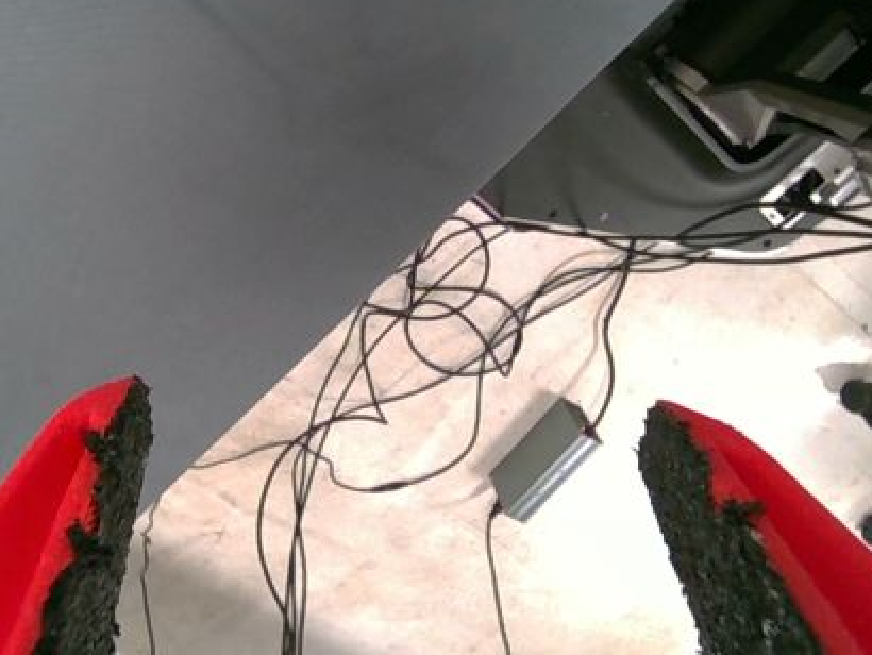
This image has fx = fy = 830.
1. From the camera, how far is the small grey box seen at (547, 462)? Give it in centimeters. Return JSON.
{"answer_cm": 142.8}
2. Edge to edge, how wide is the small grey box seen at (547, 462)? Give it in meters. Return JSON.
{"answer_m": 0.103}
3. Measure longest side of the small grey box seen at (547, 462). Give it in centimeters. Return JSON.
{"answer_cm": 23.1}
